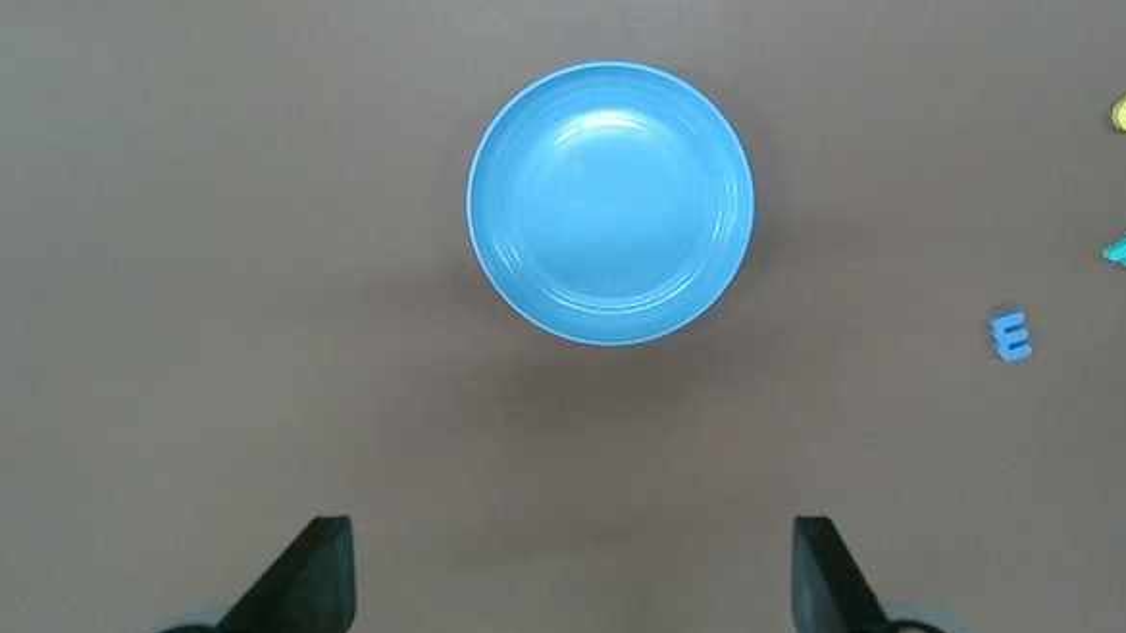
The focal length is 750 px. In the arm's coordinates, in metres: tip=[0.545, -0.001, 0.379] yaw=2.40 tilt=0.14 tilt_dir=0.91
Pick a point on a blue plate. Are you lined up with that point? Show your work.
Blue plate: pixel (611, 202)
Spot straight below the gripper: (601, 218)
Gap right in the image ≈ 0.008 m
Gap up in the image ≈ 0.011 m
Image right, in the arm's axes = (cos(yaw), sin(yaw)) = (cos(2.40), sin(2.40)) = (-0.737, 0.675)
Image up, in the arm's axes = (-sin(yaw), cos(yaw)) = (-0.675, -0.737)
Move = gap right × image right + gap up × image up = 0.008 × (-0.737, 0.675) + 0.011 × (-0.675, -0.737) = (-0.013, -0.003) m
Goal = tip + move = (0.545, -0.001) + (-0.013, -0.003) = (0.532, -0.004) m
Length of the move = √((-0.013)² + (-0.003)²) = 0.013 m
Lined up (within 0.02 m)? 0.013 < 0.02, so yes
